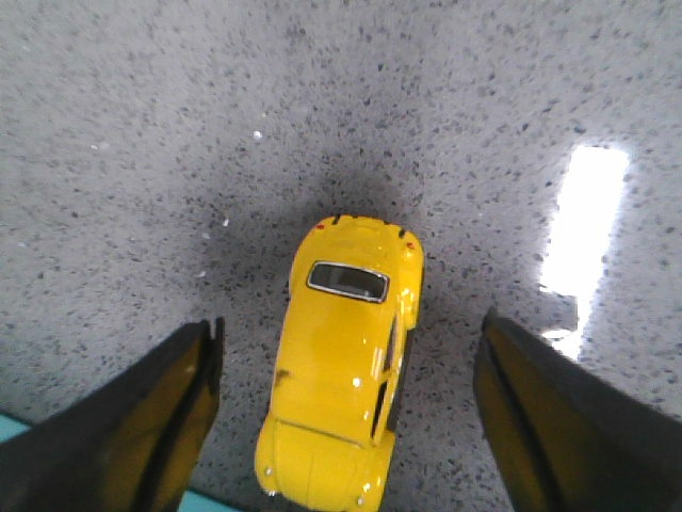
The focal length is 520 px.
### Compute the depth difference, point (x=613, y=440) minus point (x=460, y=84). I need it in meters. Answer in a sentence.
I'd say -0.126 metres.

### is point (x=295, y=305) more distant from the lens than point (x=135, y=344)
No

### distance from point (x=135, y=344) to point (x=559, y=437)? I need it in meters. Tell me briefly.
Roughly 0.187 metres in a straight line.

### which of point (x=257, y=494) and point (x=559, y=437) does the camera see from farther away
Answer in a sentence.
I'd go with point (x=257, y=494).

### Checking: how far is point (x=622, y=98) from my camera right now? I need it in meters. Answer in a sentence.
I'd say 0.182 metres.

